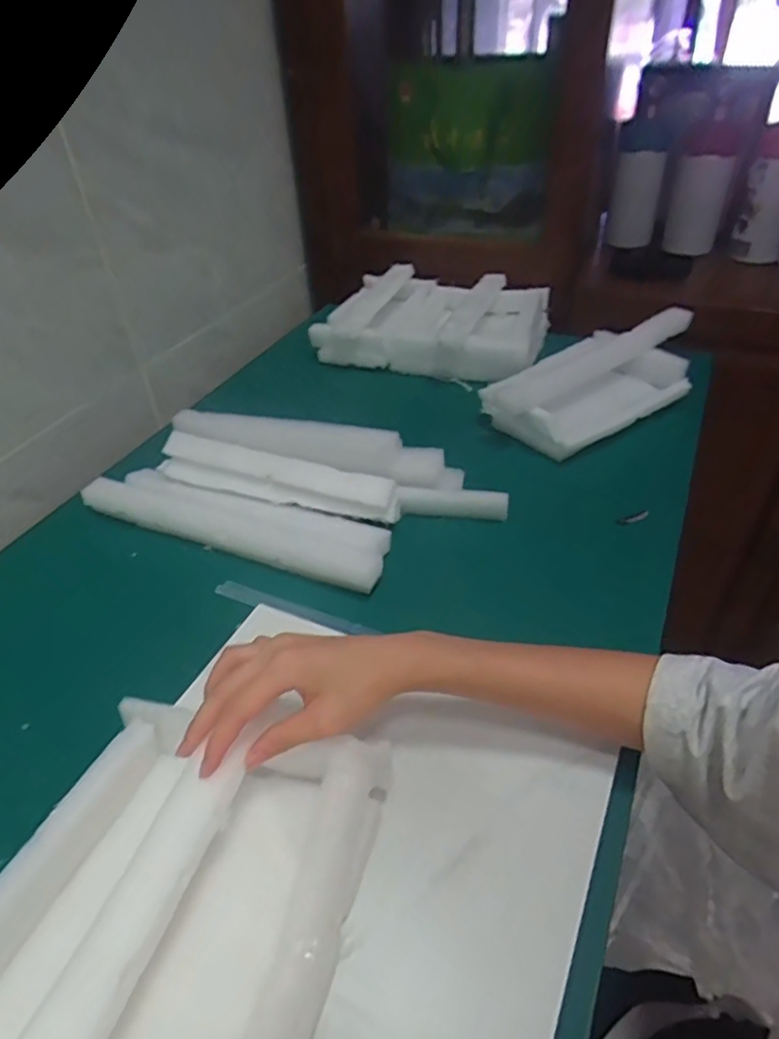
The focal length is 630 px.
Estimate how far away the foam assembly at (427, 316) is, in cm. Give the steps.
Opposite edges: (311, 325), (541, 349)
True span ≈ 32.2 cm
Span in the image = √((541 - 311)² + (349 - 325)²) = 231 px
Depth = focal length × true span / span in the image = 630 × 32.2 / 231 = 87.8 cm
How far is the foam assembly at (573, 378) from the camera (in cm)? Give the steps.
Opposite edges: (488, 417), (693, 313)
True span ≈ 26.2 cm
Span in the image = √((693 - 488)² + (417 - 313)²) = 230 px
Depth = focal length × true span / span in the image = 630 × 26.2 / 230 = 71.8 cm
